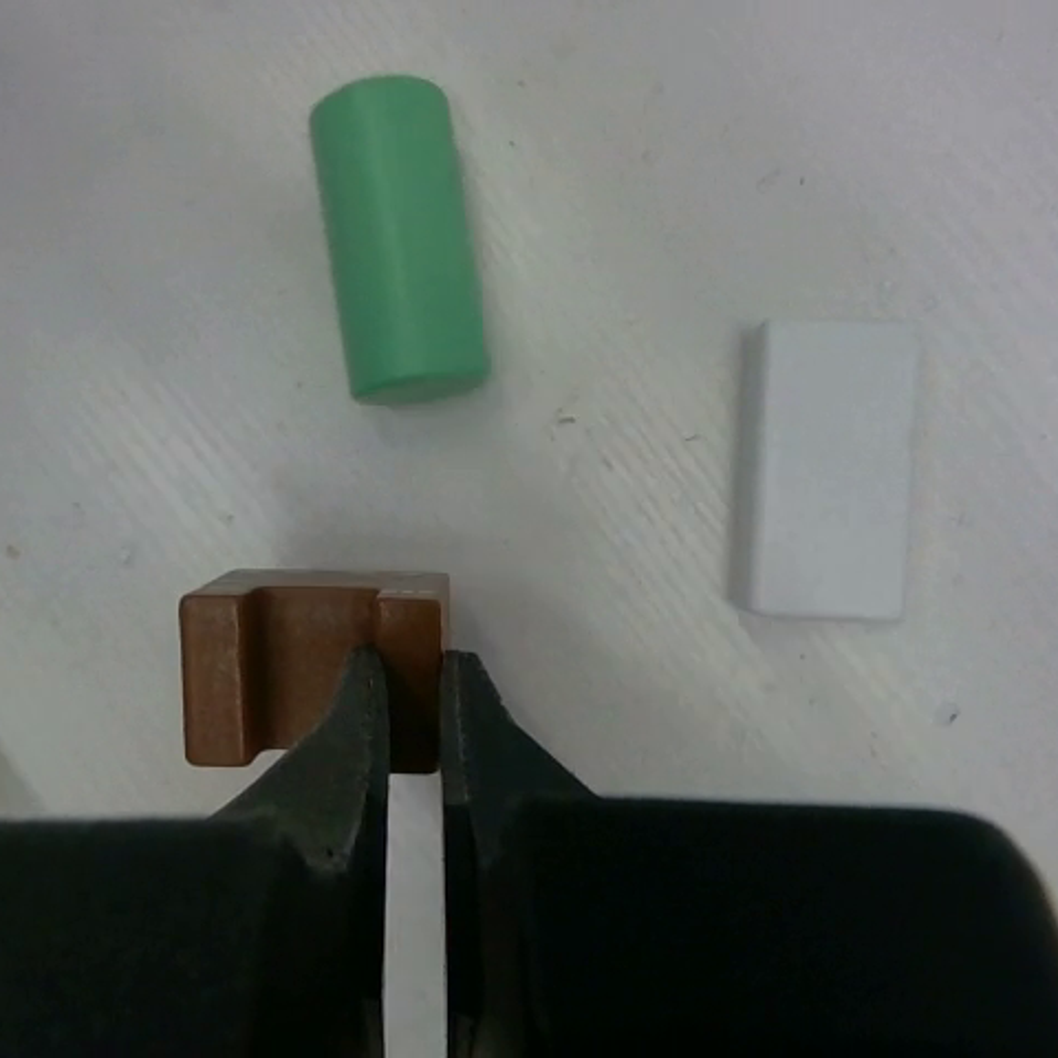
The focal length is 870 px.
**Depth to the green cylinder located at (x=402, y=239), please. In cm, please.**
17.1 centimeters.

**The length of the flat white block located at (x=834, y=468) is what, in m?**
0.058 meters.

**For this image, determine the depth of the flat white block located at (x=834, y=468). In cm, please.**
17.0 centimeters.

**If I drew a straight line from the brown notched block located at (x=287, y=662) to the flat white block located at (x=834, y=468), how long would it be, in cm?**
11.2 centimeters.

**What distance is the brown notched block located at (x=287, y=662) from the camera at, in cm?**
15.1 centimeters.

